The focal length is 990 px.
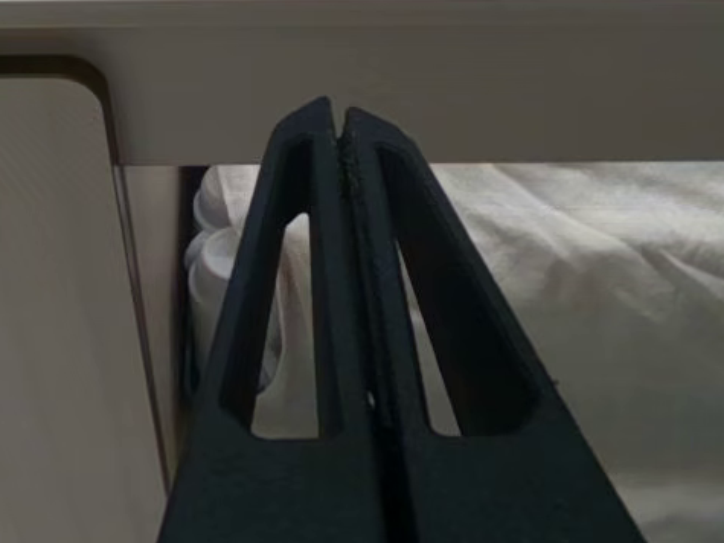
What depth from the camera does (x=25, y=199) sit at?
0.47 metres

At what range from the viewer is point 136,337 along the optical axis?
1.867 feet

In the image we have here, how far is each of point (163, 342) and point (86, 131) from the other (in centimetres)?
25.0

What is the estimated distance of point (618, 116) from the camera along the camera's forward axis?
1.564ft

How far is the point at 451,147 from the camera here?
0.48 m

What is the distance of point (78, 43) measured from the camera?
418 mm

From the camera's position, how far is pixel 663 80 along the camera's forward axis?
461 mm

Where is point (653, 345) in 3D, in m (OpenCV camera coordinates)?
(0.218, 0.054, 0.794)

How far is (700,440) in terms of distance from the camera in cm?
83.4

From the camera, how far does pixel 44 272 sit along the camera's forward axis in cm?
51.8

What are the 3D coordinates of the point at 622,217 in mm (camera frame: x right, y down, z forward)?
(194, -43, 779)

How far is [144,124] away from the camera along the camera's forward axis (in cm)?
45.6

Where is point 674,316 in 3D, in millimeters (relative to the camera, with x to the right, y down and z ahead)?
(231, 31, 784)
